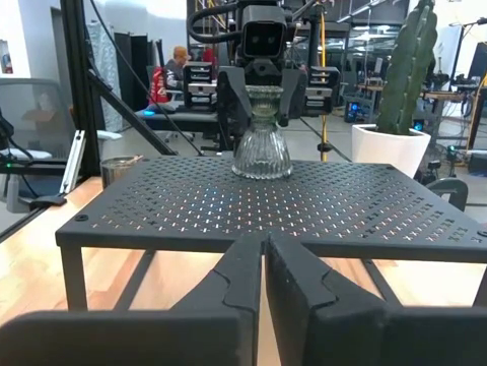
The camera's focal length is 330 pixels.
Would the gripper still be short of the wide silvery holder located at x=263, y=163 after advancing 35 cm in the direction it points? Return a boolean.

False

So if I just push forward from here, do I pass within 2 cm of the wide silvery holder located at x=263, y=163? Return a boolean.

False

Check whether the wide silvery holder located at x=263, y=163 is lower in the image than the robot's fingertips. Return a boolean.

False

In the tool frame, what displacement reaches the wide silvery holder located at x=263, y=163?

2.1 cm to the right; 4.5 cm down; 23.8 cm forward

